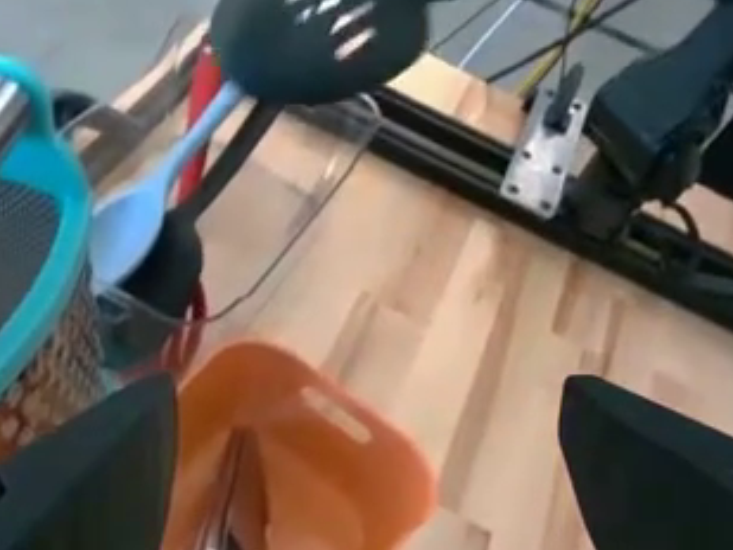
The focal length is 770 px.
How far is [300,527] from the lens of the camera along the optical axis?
450 mm

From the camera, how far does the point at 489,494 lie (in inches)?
20.03

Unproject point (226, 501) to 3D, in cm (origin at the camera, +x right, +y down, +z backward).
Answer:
(-7.8, 12.4, -41.7)

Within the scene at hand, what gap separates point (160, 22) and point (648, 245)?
1.734m

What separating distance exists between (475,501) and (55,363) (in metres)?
0.294

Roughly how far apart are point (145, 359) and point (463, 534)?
8.84 inches

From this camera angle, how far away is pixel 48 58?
73.17 inches

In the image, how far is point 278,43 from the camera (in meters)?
0.333

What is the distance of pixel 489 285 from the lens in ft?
2.057

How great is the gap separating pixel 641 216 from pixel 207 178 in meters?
0.401

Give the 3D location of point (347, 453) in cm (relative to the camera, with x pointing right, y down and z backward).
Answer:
(-1.2, 10.4, -44.6)

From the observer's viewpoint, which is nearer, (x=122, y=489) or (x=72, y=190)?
(x=122, y=489)

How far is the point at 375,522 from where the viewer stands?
17.51 inches

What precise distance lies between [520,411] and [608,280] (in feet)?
0.573

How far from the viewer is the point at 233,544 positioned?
393mm

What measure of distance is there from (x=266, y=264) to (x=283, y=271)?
0.014m

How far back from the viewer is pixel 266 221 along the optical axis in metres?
0.598

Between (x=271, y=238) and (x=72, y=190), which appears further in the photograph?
(x=271, y=238)

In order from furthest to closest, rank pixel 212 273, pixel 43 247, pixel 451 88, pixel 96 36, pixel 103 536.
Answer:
pixel 96 36 > pixel 451 88 > pixel 212 273 > pixel 43 247 > pixel 103 536

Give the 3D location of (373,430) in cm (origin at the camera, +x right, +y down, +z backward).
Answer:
(0.3, 8.6, -42.8)

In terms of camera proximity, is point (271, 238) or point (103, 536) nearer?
point (103, 536)

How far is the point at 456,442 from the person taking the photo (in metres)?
0.526

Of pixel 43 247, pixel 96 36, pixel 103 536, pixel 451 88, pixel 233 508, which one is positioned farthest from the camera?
pixel 96 36
